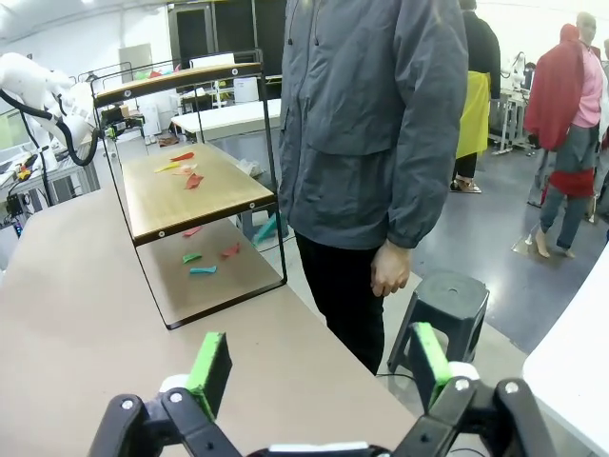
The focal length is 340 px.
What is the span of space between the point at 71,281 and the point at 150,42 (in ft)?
20.375

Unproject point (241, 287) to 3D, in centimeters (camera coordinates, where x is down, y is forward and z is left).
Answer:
(8.2, 56.3, 10.6)

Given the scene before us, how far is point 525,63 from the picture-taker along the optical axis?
3433mm

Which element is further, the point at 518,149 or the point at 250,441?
the point at 518,149

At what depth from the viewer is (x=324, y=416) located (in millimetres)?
352

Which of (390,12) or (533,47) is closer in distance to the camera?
(390,12)

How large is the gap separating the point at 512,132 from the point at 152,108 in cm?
571.0

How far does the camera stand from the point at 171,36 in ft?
17.124

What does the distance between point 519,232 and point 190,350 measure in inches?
94.62

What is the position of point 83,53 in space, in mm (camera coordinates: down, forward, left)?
(-3097, 4299, 3725)

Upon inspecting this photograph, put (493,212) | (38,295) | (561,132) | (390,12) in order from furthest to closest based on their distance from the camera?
(493,212) → (561,132) → (38,295) → (390,12)

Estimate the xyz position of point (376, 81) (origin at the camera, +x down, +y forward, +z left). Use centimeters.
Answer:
(-26.5, 53.1, -12.1)

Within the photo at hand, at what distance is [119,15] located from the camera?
442.1cm

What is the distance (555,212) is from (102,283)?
2.307 m

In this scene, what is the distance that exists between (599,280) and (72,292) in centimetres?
102.7

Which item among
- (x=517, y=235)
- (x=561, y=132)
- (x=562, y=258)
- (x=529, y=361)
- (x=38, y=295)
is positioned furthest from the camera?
(x=517, y=235)

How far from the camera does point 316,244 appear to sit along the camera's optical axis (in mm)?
785

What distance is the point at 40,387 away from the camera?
36.3 cm

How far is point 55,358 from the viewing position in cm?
41.6

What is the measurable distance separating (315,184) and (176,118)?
180.2 centimetres

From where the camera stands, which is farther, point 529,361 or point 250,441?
point 529,361

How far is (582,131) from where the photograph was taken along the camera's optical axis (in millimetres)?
1398

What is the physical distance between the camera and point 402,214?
23.76 inches
